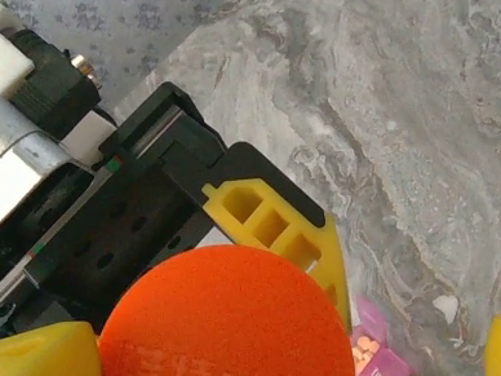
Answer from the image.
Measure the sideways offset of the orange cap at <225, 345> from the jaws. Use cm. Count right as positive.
-1.2
